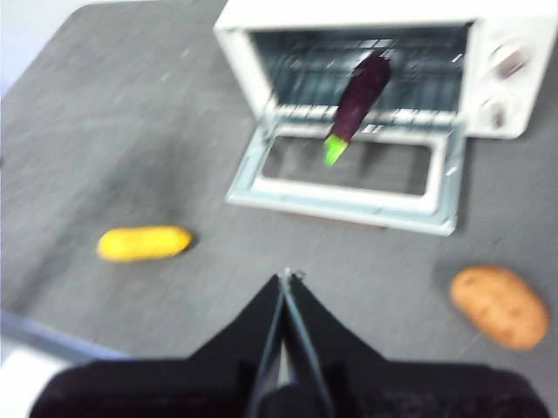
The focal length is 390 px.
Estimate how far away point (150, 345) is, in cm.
50.5
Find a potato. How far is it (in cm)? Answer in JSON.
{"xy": [493, 296], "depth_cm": 38.6}
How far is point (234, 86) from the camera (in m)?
0.709
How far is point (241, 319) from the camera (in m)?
0.097
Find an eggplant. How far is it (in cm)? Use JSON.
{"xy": [369, 80], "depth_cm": 48.9}
